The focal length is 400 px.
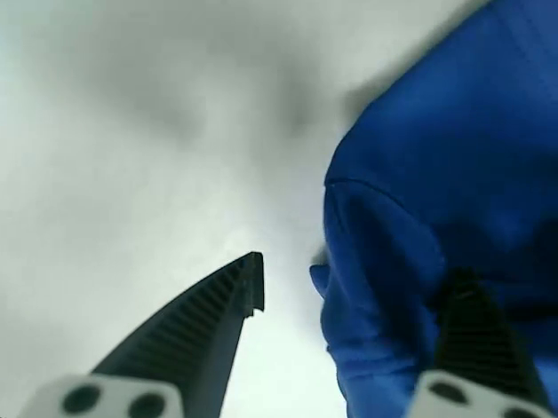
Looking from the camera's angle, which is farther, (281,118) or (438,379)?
(281,118)

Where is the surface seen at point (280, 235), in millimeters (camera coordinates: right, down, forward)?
(1, 11, 168)

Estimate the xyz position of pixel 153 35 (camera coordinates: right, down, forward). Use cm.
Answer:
(-4.3, -6.0, 13.9)

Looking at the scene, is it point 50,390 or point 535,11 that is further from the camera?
point 535,11

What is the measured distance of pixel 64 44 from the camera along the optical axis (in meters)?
0.141

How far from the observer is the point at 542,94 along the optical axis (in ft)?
0.453

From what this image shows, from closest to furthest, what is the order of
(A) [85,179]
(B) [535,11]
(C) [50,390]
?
(C) [50,390] < (B) [535,11] < (A) [85,179]

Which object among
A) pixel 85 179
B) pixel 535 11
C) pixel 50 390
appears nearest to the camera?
pixel 50 390

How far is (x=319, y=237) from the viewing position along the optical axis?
0.167 metres

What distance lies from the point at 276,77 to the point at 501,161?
0.083 m

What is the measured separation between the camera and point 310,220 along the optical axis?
0.164 metres

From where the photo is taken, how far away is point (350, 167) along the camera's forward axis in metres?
0.136

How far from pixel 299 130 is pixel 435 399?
10.3 centimetres

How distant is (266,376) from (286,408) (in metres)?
0.024

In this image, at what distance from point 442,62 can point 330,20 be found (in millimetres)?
41

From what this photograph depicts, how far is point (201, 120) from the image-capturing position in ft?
0.491

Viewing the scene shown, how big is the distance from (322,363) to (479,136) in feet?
0.413

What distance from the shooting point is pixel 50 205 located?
16.5 cm

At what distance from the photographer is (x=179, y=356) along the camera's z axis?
9.0 cm

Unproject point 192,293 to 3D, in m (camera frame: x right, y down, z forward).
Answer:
(-0.024, 0.023, 0.111)

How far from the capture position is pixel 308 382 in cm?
20.1

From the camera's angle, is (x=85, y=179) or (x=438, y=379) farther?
(x=85, y=179)

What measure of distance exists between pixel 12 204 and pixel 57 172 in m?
0.026
